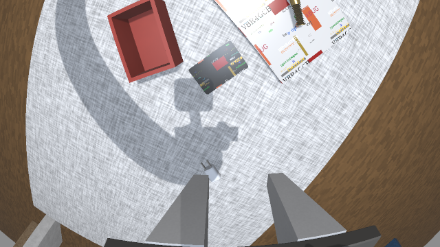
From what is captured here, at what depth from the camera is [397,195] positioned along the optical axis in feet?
5.008

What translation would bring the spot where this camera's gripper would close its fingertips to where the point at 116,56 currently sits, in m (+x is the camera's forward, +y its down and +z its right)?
(0.241, -0.146, -0.191)

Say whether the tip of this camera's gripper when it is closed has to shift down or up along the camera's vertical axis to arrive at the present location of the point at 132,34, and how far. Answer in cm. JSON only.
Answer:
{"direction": "up", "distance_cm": 17.7}

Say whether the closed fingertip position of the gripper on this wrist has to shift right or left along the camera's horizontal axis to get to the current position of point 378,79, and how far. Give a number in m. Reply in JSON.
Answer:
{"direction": "right", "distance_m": 0.307}

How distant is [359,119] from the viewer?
1227 millimetres

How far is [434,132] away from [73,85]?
241.0 centimetres

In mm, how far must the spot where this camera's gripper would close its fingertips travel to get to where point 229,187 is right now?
364

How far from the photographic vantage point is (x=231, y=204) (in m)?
0.468

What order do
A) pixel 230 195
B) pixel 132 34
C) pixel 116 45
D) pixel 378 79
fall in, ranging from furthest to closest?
pixel 230 195 > pixel 378 79 > pixel 132 34 > pixel 116 45

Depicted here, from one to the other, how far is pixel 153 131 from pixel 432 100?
201.1 cm

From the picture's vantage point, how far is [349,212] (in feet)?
5.180

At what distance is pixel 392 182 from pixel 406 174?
7.03 inches

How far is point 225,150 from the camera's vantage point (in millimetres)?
409

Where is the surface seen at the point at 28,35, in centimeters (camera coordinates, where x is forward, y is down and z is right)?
(101.3, -63.2, -137.4)

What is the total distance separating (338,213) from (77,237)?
9.023 feet

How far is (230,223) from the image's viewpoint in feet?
1.622

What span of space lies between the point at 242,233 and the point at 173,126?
0.341 meters

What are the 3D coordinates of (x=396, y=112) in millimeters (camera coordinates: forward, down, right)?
(1197, -77, 1278)

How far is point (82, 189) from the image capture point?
1.547 ft

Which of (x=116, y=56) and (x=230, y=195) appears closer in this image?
(x=116, y=56)

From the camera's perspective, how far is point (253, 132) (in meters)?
0.394

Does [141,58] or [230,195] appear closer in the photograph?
[141,58]

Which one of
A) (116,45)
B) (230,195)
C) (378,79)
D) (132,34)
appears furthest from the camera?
(230,195)

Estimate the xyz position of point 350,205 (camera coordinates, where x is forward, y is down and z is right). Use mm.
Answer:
(1544, 715, 1139)

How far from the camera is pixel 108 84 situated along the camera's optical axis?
0.360m

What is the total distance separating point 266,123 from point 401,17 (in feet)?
1.206
